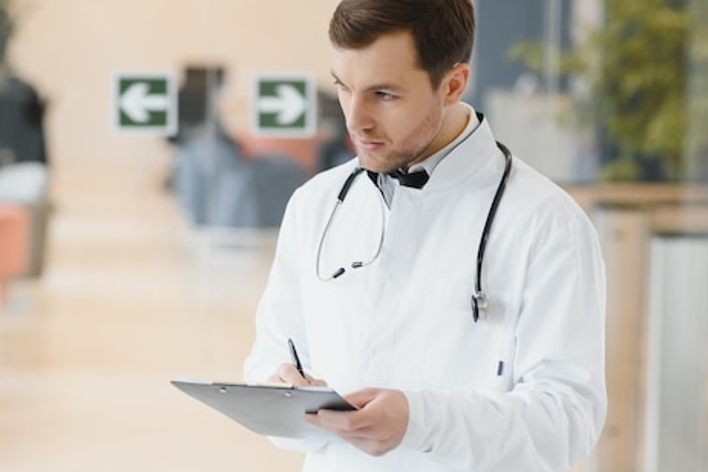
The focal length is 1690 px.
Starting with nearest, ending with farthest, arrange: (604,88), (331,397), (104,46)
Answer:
1. (331,397)
2. (104,46)
3. (604,88)

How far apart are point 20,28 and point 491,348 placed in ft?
13.7

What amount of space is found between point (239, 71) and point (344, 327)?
3.89 metres

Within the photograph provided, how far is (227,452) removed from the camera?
6.05m

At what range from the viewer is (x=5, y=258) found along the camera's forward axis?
631 cm

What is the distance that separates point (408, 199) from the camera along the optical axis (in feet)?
7.67

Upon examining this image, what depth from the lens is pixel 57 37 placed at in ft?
20.0

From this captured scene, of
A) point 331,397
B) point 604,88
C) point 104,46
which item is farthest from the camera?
point 604,88

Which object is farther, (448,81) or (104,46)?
(104,46)

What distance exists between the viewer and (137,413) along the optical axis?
20.3 ft

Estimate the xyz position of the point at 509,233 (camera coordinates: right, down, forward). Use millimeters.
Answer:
(208, -3, 2267)

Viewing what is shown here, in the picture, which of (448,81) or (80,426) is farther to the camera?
(80,426)

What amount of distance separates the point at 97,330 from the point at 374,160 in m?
4.16

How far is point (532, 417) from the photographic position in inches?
85.8

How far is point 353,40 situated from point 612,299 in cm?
468

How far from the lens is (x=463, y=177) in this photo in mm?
2320

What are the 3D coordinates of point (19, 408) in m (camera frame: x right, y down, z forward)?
(-1.26, 0.65, 6.36)

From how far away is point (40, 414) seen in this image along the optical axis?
630 cm

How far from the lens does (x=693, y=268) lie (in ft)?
18.9

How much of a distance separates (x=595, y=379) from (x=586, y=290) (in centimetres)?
12

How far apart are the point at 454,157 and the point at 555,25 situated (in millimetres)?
4465

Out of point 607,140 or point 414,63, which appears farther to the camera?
point 607,140

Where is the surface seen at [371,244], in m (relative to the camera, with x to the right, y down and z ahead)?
(0.02, 0.01, 2.38)
